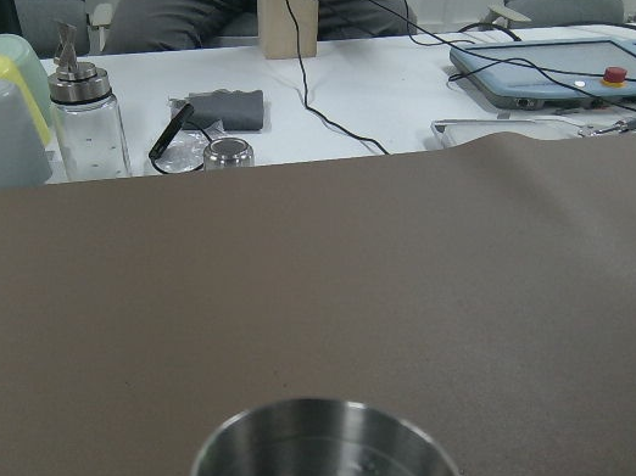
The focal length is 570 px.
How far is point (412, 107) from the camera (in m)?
0.84
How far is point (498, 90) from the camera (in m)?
0.82
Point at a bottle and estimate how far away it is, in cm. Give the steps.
Position in the image: (84, 105)
Edges: (51, 108), (113, 95)
Span in the image = sqrt((113 - 51)^2 + (108 - 95)^2) = 63 px
Real span: about 5.3 cm
Depth = focal length * real span / span in the image = 570 * 5.3 / 63 = 48.0 cm
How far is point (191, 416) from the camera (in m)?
0.28
